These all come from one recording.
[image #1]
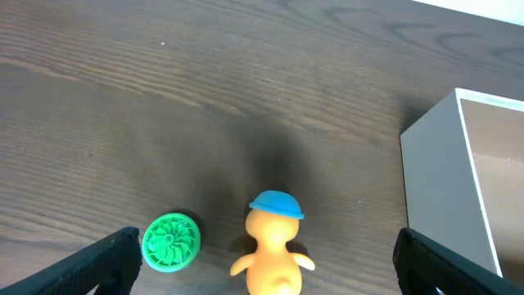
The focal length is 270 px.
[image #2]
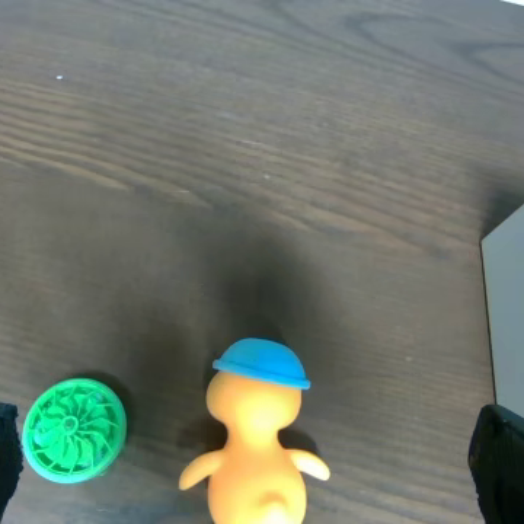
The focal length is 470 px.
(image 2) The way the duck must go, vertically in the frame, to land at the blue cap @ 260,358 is up.
